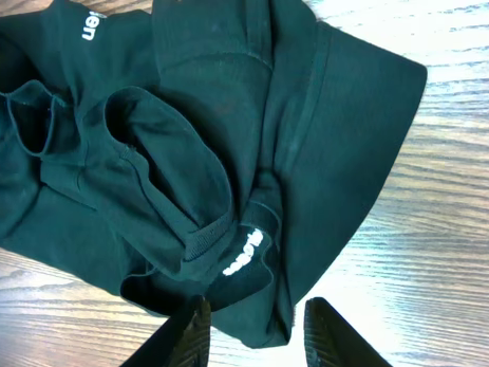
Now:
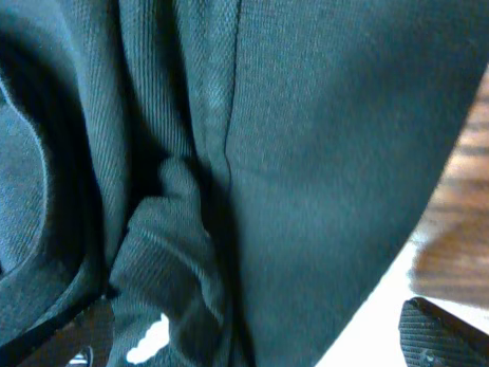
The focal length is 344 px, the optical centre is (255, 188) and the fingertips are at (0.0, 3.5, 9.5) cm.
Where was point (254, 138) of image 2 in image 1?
[307, 164]
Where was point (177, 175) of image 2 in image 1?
[270, 178]
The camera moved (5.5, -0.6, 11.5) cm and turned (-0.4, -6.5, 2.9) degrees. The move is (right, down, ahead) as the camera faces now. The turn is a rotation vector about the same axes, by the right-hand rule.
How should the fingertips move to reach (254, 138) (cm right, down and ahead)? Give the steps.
In image 1: (307, 164)
Lens distortion: small
With the camera's turn undone = (307, 164) rotated by (0.4, 6.5, -2.9) degrees = (346, 157)
Parallax in x = 346 - 254 = 92 px
Pixels from centre = 346 - 255 = 91 px
Depth = (focal length * move right - pixels from centre * move ahead) / parallax = (344 * 5.5 - 91 * 11.5) / 92 = (1892 - 1046.5) / 92 = 845.5 / 92 = 9.2 cm
Right of the camera = (x - centre x) * depth / focal length = (254 - 255) * 9.2 / 344 = 0.0 cm
Down from the camera = (y - centre y) * depth / focal length = (138 - 188) * 9.2 / 344 = -1.3 cm
From the fingertips = (right, down, depth) - fingertips = (0.0, -1.3, 9.2) - (0.0, 3.5, 9.5) = (0.0, -4.8, -0.3) cm
Between the fingers? no
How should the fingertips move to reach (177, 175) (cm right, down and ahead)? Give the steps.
In image 1: (270, 178)
Lens distortion: small
With the camera's turn undone = (270, 178) rotated by (0.4, 6.5, -2.9) degrees = (309, 174)
Parallax in x = 309 - 177 = 132 px
Pixels from centre = 309 - 255 = 54 px
Depth = (focal length * move right - pixels from centre * move ahead) / parallax = (344 * 5.5 - 54 * 11.5) / 132 = (1892 - 621) / 132 = 1271 / 132 = 9.6 cm
Right of the camera = (x - centre x) * depth / focal length = (177 - 255) * 9.6 / 344 = -2.2 cm
Down from the camera = (y - centre y) * depth / focal length = (175 - 188) * 9.6 / 344 = -0.4 cm
From the fingertips = (right, down, depth) - fingertips = (-2.2, -0.4, 9.6) - (0.0, 3.5, 9.5) = (-2.2, -3.9, 0.1) cm
Between the fingers? no
